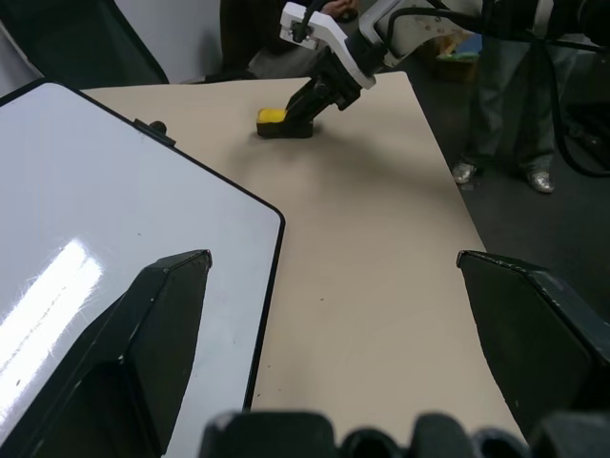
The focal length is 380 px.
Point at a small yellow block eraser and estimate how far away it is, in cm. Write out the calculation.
Pixel: (268, 114)
Edges: (258, 115), (285, 115)
Size in the image = 285 − 258 = 27 px
Real size ≈ 3.4 cm
Distance = focal length × real size / size in the image = 380 × 3.4 / 27 = 47.9 cm
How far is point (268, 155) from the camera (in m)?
0.42
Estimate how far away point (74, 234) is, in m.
0.20
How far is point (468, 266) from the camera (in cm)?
10.0
